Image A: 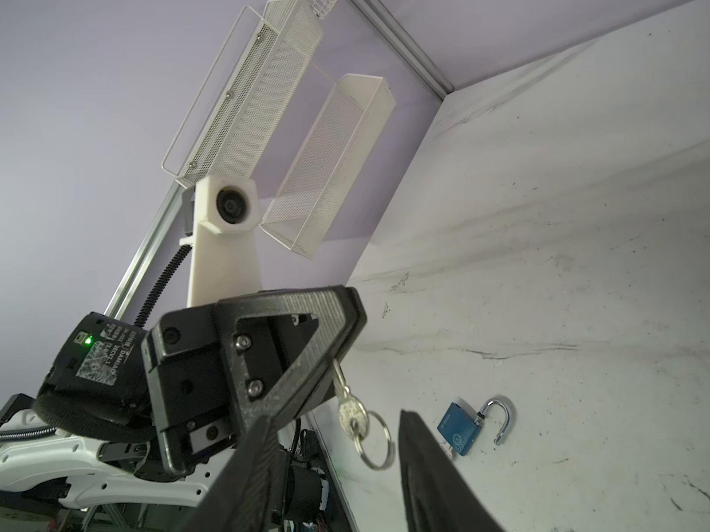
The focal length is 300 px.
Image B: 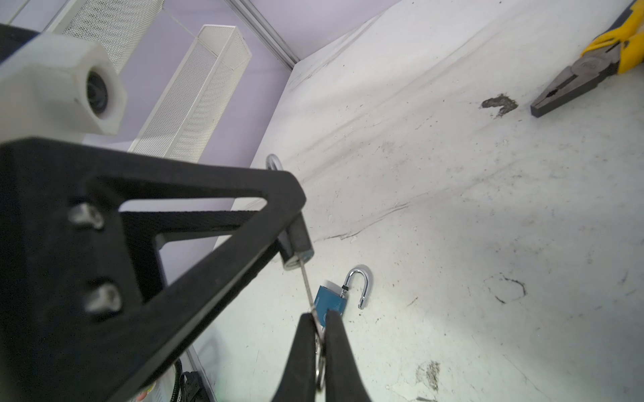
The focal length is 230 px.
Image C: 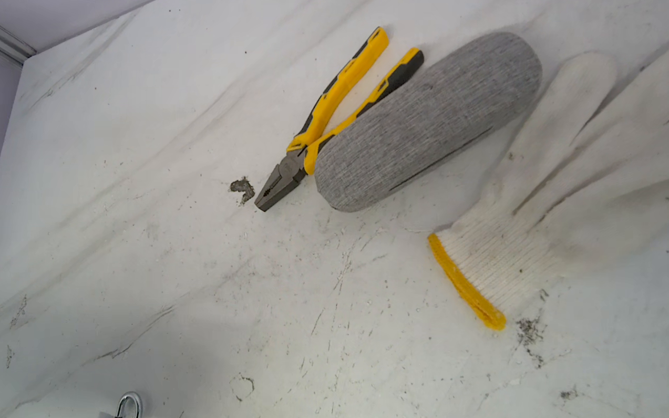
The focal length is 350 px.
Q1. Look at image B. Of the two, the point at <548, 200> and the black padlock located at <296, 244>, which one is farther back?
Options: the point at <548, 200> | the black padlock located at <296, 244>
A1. the point at <548, 200>

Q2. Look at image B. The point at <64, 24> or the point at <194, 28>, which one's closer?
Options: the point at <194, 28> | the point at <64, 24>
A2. the point at <64, 24>

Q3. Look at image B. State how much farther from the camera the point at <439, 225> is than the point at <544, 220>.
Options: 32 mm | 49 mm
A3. 49 mm

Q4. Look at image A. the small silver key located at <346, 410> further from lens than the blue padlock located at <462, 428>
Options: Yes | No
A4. No

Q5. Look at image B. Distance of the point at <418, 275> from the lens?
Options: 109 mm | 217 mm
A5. 217 mm

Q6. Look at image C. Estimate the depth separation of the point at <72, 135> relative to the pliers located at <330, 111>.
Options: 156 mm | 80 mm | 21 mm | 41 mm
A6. 156 mm

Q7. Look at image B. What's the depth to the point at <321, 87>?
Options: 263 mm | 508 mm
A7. 508 mm

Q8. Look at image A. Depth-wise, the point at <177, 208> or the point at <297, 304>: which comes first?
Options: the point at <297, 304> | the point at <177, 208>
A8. the point at <297, 304>

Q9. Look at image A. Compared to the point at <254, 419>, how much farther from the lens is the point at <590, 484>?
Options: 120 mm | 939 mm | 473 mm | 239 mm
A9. 120 mm

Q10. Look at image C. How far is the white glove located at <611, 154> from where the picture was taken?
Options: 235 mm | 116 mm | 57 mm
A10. 235 mm

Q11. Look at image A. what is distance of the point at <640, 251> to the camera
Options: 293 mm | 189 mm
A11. 293 mm

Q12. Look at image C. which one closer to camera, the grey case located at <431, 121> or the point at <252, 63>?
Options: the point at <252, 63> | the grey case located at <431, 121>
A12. the grey case located at <431, 121>

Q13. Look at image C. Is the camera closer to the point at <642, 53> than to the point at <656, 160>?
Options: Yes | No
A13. No

